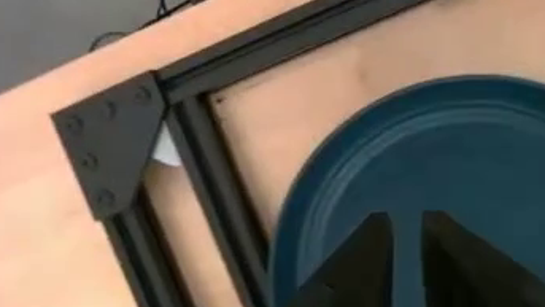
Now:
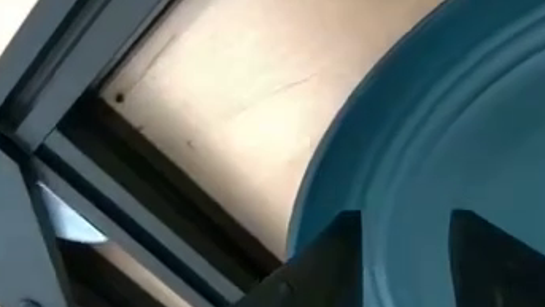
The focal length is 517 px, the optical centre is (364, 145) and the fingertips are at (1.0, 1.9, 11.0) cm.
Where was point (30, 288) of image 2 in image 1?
[114, 184]
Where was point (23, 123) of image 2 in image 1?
[176, 89]
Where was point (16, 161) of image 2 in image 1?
[165, 105]
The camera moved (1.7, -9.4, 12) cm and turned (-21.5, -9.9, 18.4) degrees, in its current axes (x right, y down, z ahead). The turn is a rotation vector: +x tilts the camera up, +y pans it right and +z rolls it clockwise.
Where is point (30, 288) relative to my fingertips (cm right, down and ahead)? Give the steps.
In image 1: (114, 184)
Lens distortion: small
Corrected for the turn = (114, 184) rotated by (21.5, 9.9, -18.4) degrees = (206, 53)
Parallax in y = 53 − 288 = -235 px
Pixels from centre = 53 − 145 = -92 px
Depth = (focal length × move down − pixels from centre × move ahead) / parallax = (517 × (-9.4) − (-92) × 12) / (-235) = (-4859.8 − (-1104)) / (-235) = -3755.8 / (-235) = 16.0 cm
Right of the camera = (x − centre x) × depth / focal length = (30 − 364) × 16.0 / 517 = -10.3 cm
Down from the camera = (y − centre y) × depth / focal length = (288 − 145) × 16.0 / 517 = 4.4 cm
Offset = (right, down, depth) − fingertips = (-10.3, 4.4, 16.0) − (1.0, 1.9, 11.0) = (-11.3, 2.5, 5.0) cm
Is that point where the fingertips would close? no
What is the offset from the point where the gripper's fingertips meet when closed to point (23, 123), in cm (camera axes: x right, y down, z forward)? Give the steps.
In image 1: (176, 89)
Lens distortion: small
Corrected for the turn = (176, 89) rotated by (21.5, 9.9, -18.4) degrees = (219, -60)
Parallax in x = 219 − 23 = 196 px
Pixels from centre = 219 − 364 = -145 px
Depth = (focal length × move right − pixels from centre × move ahead) / parallax = (517 × 1.7 − (-145) × 12) / 196 = (878.9 − (-1740)) / 196 = 2618.9 / 196 = 13.4 cm
Right of the camera ≈ -9.0 cm
Down from the camera ≈ -0.6 cm
Offset = (right, down, depth) − fingertips = (-9.0, -0.6, 13.4) − (1.0, 1.9, 11.0) = (-10.0, -2.5, 2.4) cm
Is that point where the fingertips would close? no
